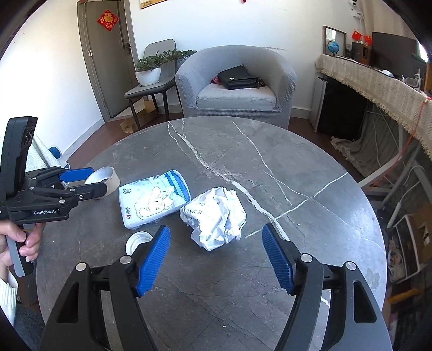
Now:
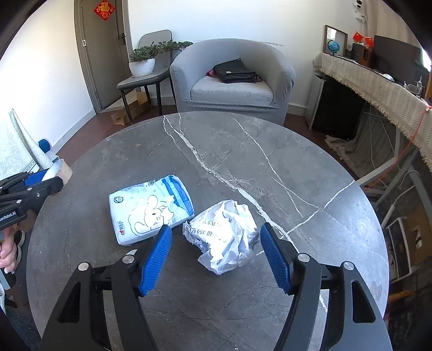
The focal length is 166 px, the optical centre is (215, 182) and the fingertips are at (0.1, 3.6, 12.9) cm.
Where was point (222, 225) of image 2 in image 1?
[211, 206]
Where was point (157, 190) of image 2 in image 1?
[160, 182]
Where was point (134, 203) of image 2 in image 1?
[140, 193]
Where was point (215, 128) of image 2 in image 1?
[215, 131]
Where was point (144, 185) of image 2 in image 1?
[149, 179]
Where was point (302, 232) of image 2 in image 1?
[290, 218]
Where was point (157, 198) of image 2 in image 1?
[160, 189]
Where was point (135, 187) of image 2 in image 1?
[142, 181]
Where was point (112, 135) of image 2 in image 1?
[122, 140]
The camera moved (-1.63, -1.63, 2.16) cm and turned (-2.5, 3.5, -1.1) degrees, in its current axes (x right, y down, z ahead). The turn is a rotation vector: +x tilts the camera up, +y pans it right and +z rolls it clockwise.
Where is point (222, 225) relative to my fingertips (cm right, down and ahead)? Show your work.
Same point in image 1: (211, 206)
Lens distortion: small
Without the rotation = (211, 206) rotated by (2.5, -3.5, 1.1) degrees = (200, 199)
Disparity in y = 199 - 225 = -26 px
Pixels from centre = 199 - 182 = 17 px
Depth = (focal length * move down - pixels from centre * move ahead) / disparity = (166 * (-1.63) - 17 * 2.16) / (-26) = (-270.58 - 36.72) / (-26) = -307.3 / (-26) = 11.8 cm
Right of the camera = (x - centre x) * depth / focal length = (222 - 215) * 11.8 / 166 = 0.5 cm
Down from the camera = (y - centre y) * depth / focal length = (225 - 182) * 11.8 / 166 = 3.1 cm
Offset = (right, down, depth) - fingertips = (0.5, 3.1, 11.8) - (0.1, 3.6, 12.9) = (0.4, -0.5, -1.1) cm
Between the fingers? yes
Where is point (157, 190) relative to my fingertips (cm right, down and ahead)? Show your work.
Same point in image 1: (160, 182)
Lens distortion: small
Without the rotation = (160, 182) rotated by (2.5, -3.5, 1.1) degrees = (149, 173)
Disparity in y = 173 - 190 = -17 px
Pixels from centre = 173 - 182 = -9 px
Depth = (focal length * move down - pixels from centre * move ahead) / disparity = (166 * (-1.63) - (-9) * 2.16) / (-17) = (-270.58 - (-19.44)) / (-17) = -251.14 / (-17) = 14.8 cm
Right of the camera ≈ -5.4 cm
Down from the camera ≈ 0.8 cm
Offset = (right, down, depth) - fingertips = (-5.4, 0.8, 14.8) - (0.1, 3.6, 12.9) = (-5.5, -2.8, 1.9) cm
Between the fingers? no
